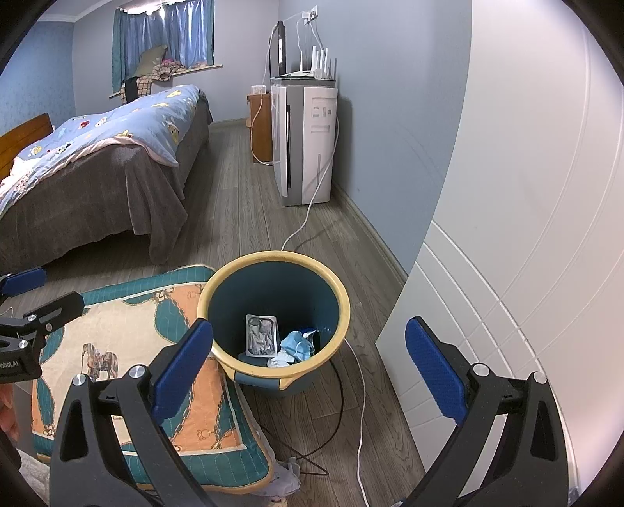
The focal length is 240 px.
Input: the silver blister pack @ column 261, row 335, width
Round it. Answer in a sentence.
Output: The physical width of the silver blister pack @ column 261, row 335 comes out to 0.07 m.
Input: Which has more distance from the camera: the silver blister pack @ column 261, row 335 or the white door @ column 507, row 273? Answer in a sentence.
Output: Ranking the white door @ column 507, row 273 and the silver blister pack @ column 261, row 335 by depth, the farther comes out as the silver blister pack.
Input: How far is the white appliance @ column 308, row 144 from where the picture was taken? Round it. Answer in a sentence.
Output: Along the camera's viewing axis, the white appliance @ column 308, row 144 is 0.96 m out.
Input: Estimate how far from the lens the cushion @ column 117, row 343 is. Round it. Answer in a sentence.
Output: The distance between the lens and the cushion @ column 117, row 343 is 0.33 m.
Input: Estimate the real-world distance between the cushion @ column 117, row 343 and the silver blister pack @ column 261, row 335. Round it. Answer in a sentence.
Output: The segment joining the cushion @ column 117, row 343 and the silver blister pack @ column 261, row 335 has a length of 0.32 m.
